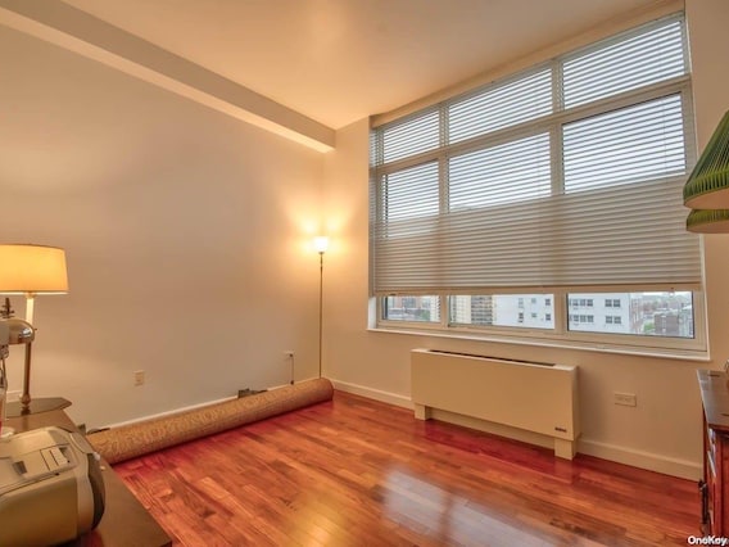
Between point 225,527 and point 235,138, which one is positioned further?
point 235,138

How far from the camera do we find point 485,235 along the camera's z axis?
3.46 m

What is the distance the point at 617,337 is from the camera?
9.38ft

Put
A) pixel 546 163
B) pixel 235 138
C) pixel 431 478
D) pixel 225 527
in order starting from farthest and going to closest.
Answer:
pixel 235 138, pixel 546 163, pixel 431 478, pixel 225 527

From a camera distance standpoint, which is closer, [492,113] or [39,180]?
[39,180]

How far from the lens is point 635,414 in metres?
2.64

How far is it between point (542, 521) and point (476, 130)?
3123 millimetres

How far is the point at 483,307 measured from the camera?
11.7 feet

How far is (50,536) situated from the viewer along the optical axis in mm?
713

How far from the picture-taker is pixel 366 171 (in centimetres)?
428

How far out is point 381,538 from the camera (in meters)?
1.84

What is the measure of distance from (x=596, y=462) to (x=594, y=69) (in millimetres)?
2946

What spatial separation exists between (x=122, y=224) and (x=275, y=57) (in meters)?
1.91

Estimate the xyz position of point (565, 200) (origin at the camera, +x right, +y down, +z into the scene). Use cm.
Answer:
(160, -58, 304)

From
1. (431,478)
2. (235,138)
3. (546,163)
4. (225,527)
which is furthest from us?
(235,138)

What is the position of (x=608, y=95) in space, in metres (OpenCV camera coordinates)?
(1.84, -1.35, 2.89)

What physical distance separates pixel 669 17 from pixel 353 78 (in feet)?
7.83

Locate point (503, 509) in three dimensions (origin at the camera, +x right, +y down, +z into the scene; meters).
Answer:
(0.77, 1.32, 2.10)

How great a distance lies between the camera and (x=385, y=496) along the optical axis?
7.24 ft

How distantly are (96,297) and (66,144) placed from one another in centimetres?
116

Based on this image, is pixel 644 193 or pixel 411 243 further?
pixel 411 243

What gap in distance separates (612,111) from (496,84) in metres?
1.04

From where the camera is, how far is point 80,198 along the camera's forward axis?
2.70 meters
